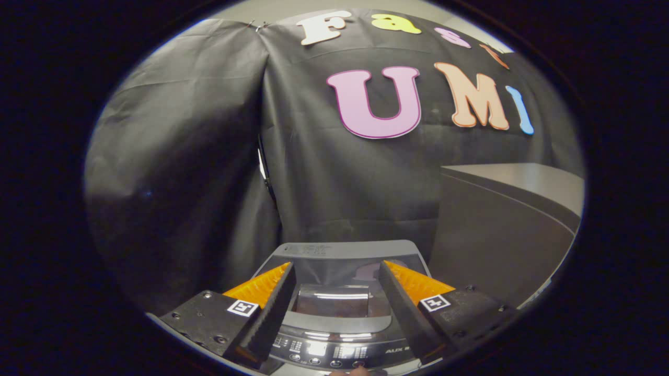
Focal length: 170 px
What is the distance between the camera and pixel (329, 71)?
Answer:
Approximately 26.0 cm.
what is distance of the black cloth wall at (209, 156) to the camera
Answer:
Approximately 26.6 cm.
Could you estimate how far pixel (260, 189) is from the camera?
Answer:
Somewhere near 34.3 cm.
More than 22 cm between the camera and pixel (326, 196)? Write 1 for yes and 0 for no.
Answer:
1
